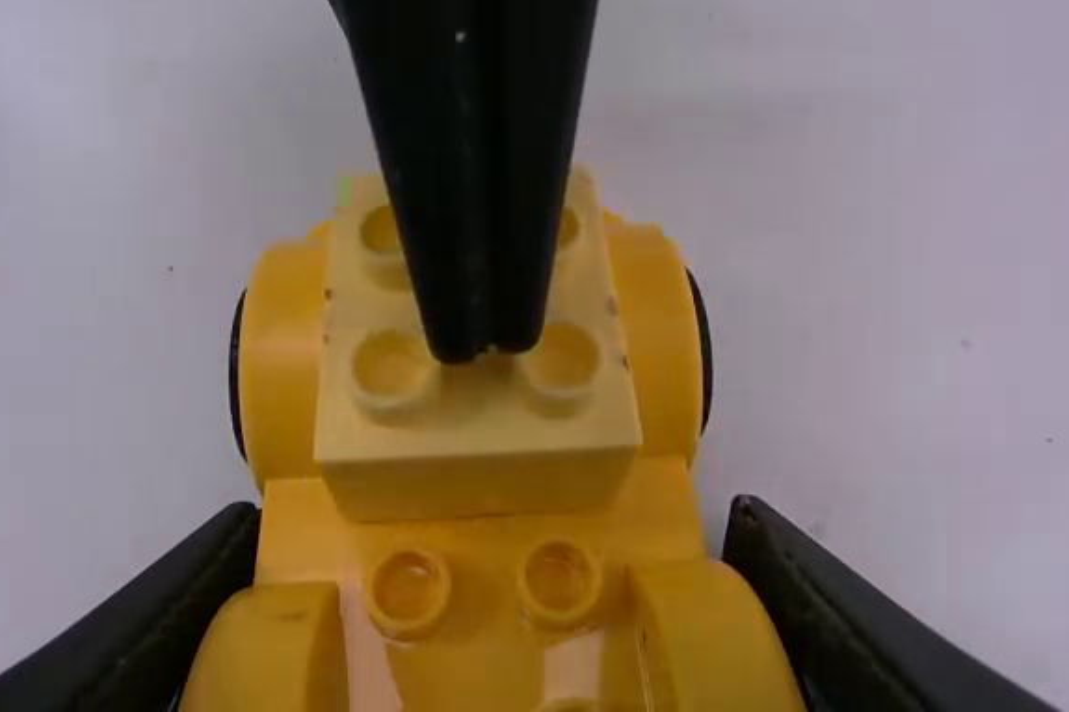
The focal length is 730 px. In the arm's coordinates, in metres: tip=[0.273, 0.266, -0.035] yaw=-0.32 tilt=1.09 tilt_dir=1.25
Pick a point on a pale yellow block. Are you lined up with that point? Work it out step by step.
Pale yellow block: at (476, 411)
Where the gripper would land if it went straight down: (492, 541)
Gap right in the image ~ -0.002 m
Gap up in the image ~ 0.003 m
Image right, in the arm's axes = (cos(yaw), sin(yaw)) = (cos(-0.32), sin(-0.32)) = (0.949, -0.315)
Image up, in the arm's axes = (-sin(yaw), cos(yaw)) = (0.315, 0.949)
Move = gap right * image right + gap up * image up = -0.002 * (0.949, -0.315) + 0.003 * (0.315, 0.949) = (-0.001, 0.003) m
Target = tip + move = (0.273, 0.266) + (-0.001, 0.003) = (0.272, 0.269) m
Distance to move = sqrt((-0.001)**2 + 0.003**2) = 0.003 m
Lined up (within 0.02 m)? 0.003 < 0.02, so yes
